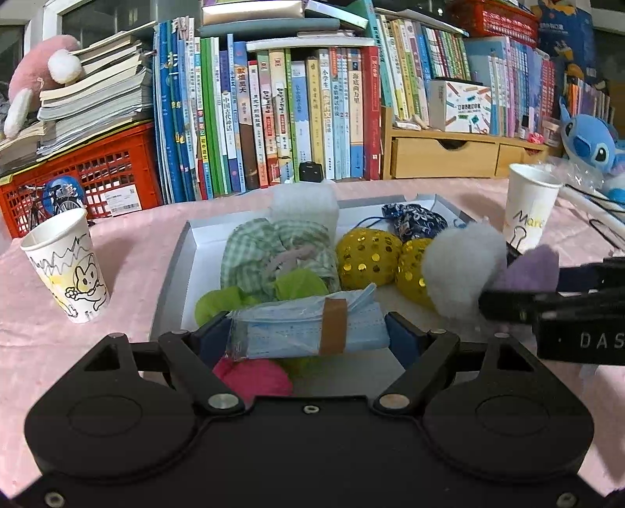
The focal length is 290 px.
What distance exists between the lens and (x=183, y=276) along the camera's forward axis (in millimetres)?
244

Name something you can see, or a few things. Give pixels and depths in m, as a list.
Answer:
- green-and-white checked cloth (274, 254): 0.211 m
- books (274, 117): 0.433 m
- white pompom (463, 270): 0.162 m
- pink tablecloth (129, 235): 0.339 m
- tray (172, 274): 0.220 m
- pale blue mask pack (309, 328): 0.139 m

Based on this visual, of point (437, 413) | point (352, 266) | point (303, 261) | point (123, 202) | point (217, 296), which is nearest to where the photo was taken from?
point (437, 413)

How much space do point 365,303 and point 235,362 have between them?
73 mm

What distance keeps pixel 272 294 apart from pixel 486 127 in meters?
0.534

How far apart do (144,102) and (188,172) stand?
132 mm

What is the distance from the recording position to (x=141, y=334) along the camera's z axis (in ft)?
0.654

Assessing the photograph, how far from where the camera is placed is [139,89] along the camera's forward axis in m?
0.306

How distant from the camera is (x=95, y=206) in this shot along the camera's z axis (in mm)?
379

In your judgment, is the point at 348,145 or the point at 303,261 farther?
the point at 348,145

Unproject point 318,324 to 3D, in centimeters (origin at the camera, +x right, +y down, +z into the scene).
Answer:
(0.3, 3.8, 13.9)

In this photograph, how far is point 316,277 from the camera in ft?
0.614

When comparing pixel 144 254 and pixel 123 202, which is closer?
pixel 144 254

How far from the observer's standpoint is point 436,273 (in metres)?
0.171

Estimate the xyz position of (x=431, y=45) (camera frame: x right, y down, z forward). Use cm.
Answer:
(23.2, -38.7, 42.9)

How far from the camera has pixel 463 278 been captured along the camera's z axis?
16.2 cm

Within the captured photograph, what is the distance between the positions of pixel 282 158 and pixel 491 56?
0.495 m

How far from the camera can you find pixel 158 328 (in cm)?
16.8
